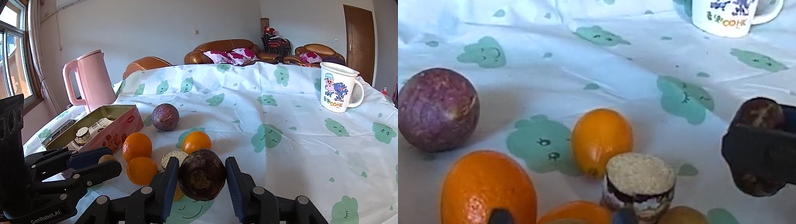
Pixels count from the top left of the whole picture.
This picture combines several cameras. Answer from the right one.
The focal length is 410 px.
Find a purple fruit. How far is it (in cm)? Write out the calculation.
Location: (437, 111)
Endpoints: (427, 70), (447, 151)
Size in the image = √((447 - 427)² + (151 - 70)²) = 83 px
Physical size ≈ 4.8 cm
Depth = focal length × physical size / size in the image = 410 × 4.8 / 83 = 23.7 cm
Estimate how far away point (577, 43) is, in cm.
37.7
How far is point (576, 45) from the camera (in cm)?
36.9
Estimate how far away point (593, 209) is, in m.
0.168
